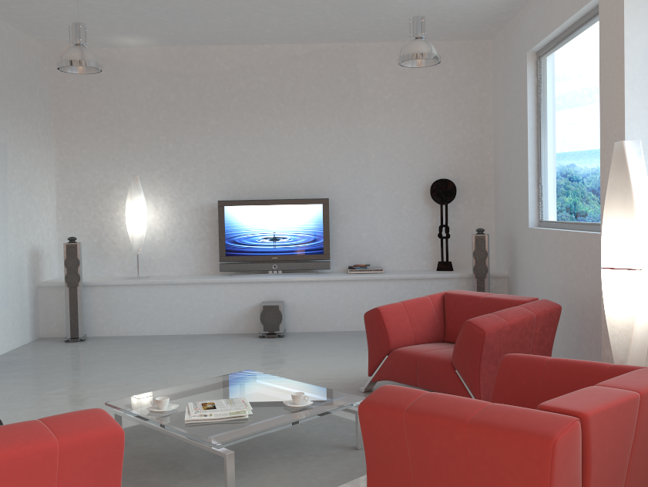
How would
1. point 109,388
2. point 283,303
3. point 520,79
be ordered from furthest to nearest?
point 283,303, point 520,79, point 109,388

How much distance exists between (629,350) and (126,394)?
3697 millimetres

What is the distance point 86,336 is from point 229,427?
4.82 m

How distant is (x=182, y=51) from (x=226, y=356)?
3981mm

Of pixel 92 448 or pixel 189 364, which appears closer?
pixel 92 448

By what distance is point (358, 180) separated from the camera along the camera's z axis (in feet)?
28.1

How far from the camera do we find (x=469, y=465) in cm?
241

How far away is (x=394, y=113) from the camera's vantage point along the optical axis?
8521 millimetres

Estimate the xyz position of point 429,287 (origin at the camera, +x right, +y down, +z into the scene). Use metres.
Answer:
(1.24, 0.51, 8.01)

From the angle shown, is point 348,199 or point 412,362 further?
point 348,199

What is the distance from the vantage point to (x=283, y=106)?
8525mm

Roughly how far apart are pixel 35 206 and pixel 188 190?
5.84 feet

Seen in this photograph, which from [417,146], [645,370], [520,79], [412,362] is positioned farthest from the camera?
[417,146]

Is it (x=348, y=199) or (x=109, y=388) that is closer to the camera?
(x=109, y=388)

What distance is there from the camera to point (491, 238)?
28.1ft

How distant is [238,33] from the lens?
7.95 metres

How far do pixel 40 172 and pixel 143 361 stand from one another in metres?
2.98

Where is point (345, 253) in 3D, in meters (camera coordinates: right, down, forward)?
(0.27, 0.13, 8.61)

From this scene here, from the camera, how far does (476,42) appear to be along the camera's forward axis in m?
8.46

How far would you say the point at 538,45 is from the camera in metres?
6.70

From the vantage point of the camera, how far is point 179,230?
862 centimetres

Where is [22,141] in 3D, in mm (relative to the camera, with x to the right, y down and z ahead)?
(-3383, -1143, 7705)

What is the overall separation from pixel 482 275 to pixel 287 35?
3.61 meters
